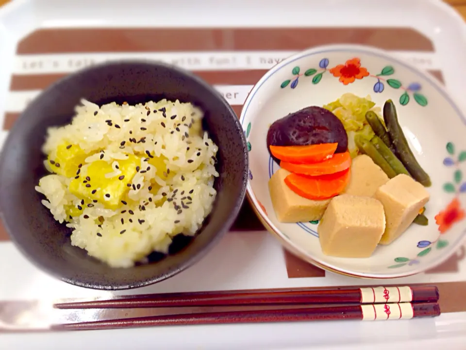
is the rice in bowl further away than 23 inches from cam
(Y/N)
N
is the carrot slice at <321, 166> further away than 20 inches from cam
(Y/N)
N
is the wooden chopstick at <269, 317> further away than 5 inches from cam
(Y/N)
Y
